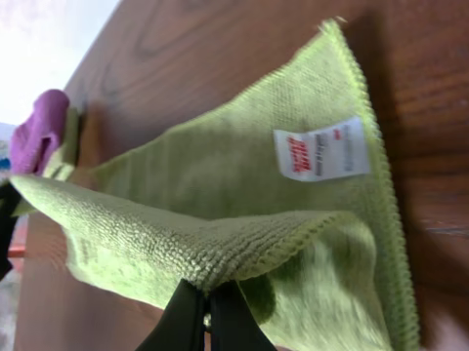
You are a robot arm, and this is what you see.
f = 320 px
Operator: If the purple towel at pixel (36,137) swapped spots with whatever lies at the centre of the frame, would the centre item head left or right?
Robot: Left
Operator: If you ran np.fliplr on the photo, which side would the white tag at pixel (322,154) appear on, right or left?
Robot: Left
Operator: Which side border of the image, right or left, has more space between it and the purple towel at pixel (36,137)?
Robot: Right
